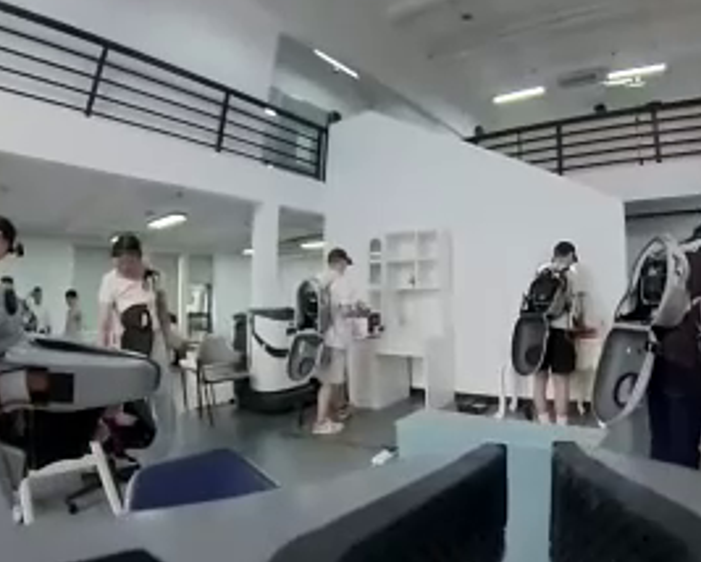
The spot at pixel (678,397) is how far from the camera? about 1.22 meters
I want to know how far the hall at (670,321) is from the camera. about 1.23 meters
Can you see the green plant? no
